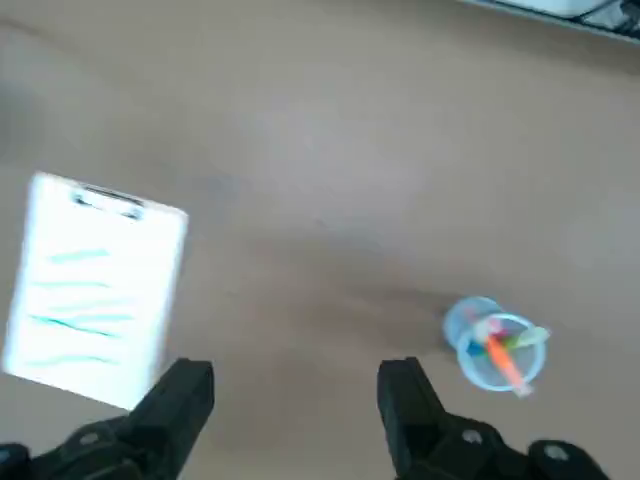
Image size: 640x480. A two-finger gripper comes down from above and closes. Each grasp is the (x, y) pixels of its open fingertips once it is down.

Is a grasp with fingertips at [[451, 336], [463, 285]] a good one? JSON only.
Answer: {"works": false, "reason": "finger_hits_object"}

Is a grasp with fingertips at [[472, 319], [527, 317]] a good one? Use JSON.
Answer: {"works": false, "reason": "too_narrow"}

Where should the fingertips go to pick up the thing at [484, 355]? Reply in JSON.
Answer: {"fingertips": [[454, 326], [535, 317]]}

